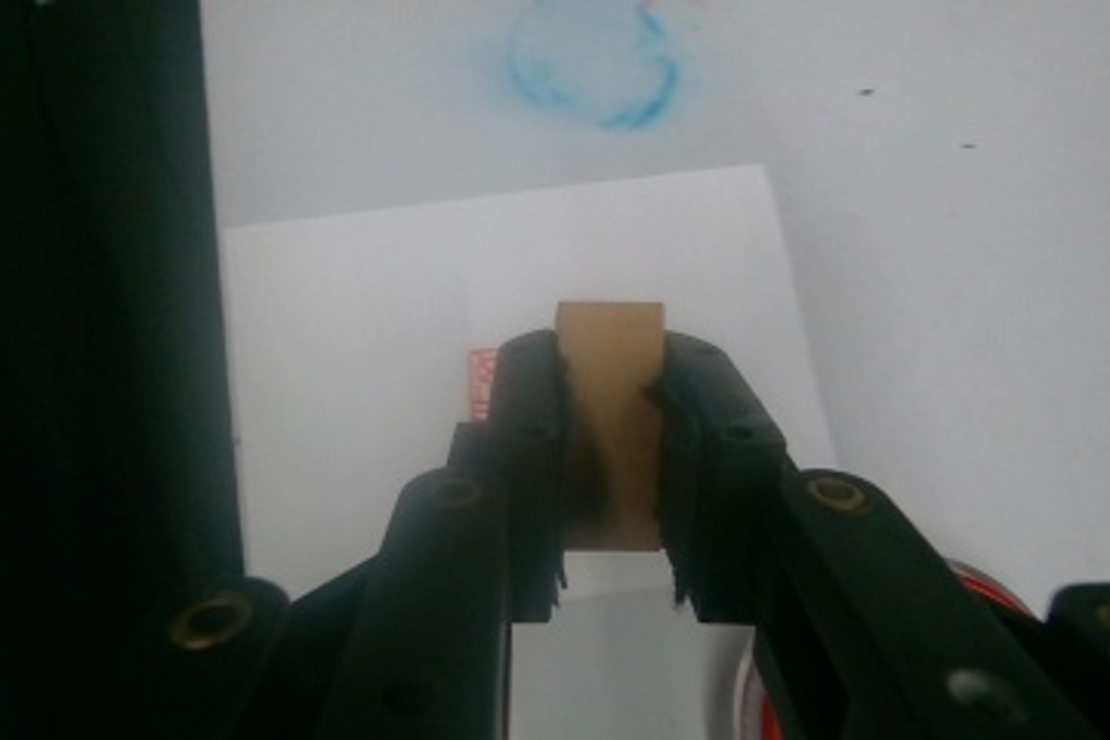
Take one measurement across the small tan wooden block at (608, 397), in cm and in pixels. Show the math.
Real span: about 3.7 cm
Edges: (608, 303), (608, 547)
Apparent span = 547 - 303 = 244 px
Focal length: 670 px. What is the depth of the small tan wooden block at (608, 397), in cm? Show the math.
Depth = focal length * real span / apparent span = 670 * 3.7 / 244 = 10.2 cm
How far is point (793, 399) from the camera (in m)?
0.173
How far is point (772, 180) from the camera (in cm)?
18.4
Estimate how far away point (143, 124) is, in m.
0.172
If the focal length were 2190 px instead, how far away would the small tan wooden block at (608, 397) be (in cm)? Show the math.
Depth = focal length * real span / apparent span = 2190 * 3.7 / 244 = 33.2 cm
